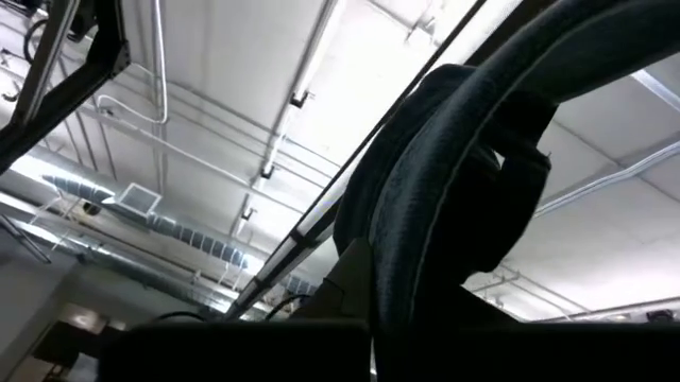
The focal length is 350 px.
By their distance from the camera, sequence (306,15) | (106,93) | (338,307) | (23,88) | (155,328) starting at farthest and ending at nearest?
(106,93)
(306,15)
(23,88)
(338,307)
(155,328)

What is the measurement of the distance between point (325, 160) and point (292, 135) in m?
0.333

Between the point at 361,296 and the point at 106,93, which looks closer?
the point at 361,296

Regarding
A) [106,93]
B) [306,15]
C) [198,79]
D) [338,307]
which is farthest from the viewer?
[106,93]

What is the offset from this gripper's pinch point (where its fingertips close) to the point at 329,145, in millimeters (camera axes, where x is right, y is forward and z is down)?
(-96, 2536, -388)

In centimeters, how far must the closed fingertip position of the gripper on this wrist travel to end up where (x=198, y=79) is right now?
276.9

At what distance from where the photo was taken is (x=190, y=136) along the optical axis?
119.65 inches

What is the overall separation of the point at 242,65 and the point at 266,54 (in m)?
0.220

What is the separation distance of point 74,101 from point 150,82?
7.903 feet

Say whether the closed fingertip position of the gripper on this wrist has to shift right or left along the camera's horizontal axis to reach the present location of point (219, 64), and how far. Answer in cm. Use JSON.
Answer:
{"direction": "left", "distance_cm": 84.9}

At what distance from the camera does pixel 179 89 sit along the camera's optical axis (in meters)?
2.658

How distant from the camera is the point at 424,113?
0.115m

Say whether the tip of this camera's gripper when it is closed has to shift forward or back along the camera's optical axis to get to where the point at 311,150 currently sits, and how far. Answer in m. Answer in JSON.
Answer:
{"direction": "forward", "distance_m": 2.636}

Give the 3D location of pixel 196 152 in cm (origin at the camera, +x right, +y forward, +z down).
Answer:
(-134.6, 318.2, -38.7)

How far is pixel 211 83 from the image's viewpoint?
2511 mm

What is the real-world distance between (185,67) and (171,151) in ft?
3.352

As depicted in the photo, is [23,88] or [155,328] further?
[23,88]

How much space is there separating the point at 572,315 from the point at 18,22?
5.202 metres

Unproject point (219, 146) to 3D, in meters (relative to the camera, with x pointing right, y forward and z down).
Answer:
(-1.078, 3.042, -0.417)

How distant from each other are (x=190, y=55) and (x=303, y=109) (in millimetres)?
861

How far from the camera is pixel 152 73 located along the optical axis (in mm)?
2583

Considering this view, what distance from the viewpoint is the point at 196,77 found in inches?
98.97

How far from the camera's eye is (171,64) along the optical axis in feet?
8.118

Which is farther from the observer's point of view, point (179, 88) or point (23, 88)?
point (179, 88)

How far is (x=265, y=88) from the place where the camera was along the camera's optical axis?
2406mm

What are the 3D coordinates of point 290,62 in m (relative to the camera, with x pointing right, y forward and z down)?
(-0.320, 2.178, -0.838)

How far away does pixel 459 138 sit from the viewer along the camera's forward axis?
0.073 metres
